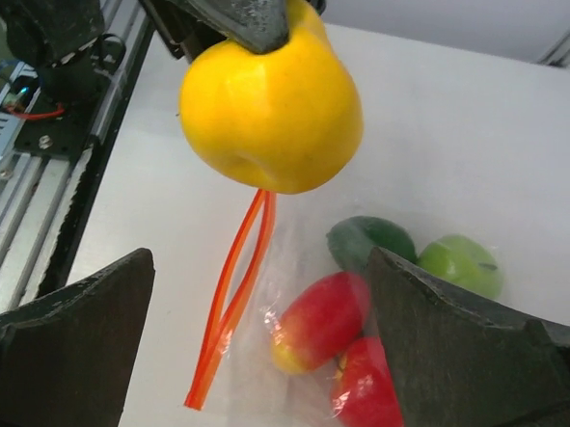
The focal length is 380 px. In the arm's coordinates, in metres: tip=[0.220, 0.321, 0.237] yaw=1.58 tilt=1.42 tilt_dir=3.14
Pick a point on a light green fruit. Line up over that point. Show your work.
Light green fruit: pixel (459, 262)
Where the gripper would land: (231, 355)
Gap right in the image ≈ 0.210 m
Gap up in the image ≈ 0.078 m
Image right, in the arm's axes = (cos(yaw), sin(yaw)) = (cos(1.58), sin(1.58)) = (-0.009, 1.000)
Image up, in the arm's axes = (-sin(yaw), cos(yaw)) = (-1.000, -0.009)
Move = gap right × image right + gap up × image up = 0.210 × (-0.009, 1.000) + 0.078 × (-1.000, -0.009) = (-0.080, 0.209) m
New position = tip + move = (0.220, 0.321) + (-0.080, 0.209) = (0.140, 0.530) m
Length of the move = √((-0.080)² + 0.209²) = 0.224 m
Already lined up (within 0.02 m)? 0.224 ≥ 0.02, so no
